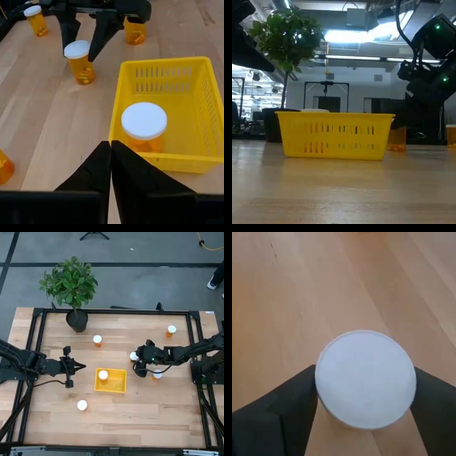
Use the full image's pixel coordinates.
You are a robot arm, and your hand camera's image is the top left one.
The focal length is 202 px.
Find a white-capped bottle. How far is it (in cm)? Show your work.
Position in the image: (79, 61)
Opposite edges: (75, 41), (82, 84)
Span in pixels = √((82 − 75)² + (84 − 41)²) = 44 px
True span ≈ 7.3 cm
Distance = focal length × true span / span in pixels = 202 × 7.3 / 44 = 33.5 cm
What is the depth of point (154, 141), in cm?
20.0
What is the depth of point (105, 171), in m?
0.070
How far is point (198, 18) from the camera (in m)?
0.423
